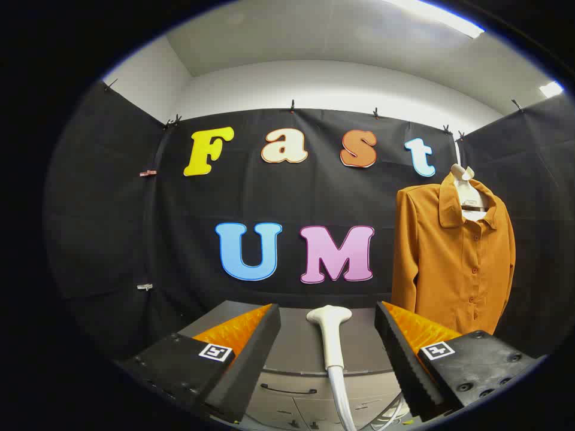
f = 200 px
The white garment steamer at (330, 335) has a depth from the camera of 33.6 centimeters.
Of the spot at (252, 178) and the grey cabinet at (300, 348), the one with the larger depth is the spot at (252, 178).
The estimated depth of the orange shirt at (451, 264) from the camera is 33.8 centimeters.
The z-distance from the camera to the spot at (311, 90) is 107.2 centimeters.
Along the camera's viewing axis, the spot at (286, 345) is 34.5 centimeters out.
